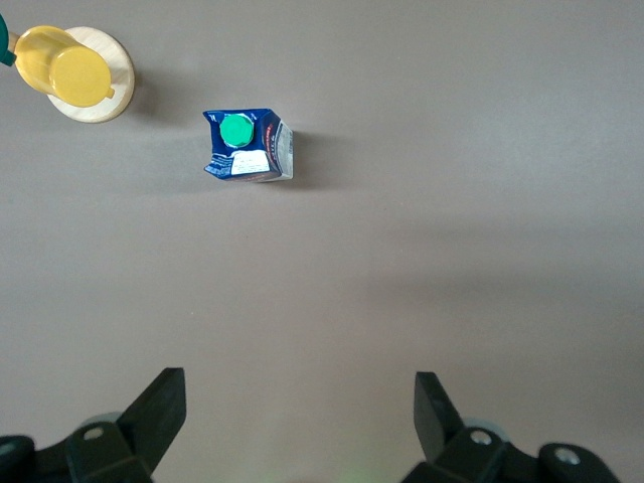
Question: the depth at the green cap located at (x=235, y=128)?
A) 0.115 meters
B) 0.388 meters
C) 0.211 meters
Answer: B

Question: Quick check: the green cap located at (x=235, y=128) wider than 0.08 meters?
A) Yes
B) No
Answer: B

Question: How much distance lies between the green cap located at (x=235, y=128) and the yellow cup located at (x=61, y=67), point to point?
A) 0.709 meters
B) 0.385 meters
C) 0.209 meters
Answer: C

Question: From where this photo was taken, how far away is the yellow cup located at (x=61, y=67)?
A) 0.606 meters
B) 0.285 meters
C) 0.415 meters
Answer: C

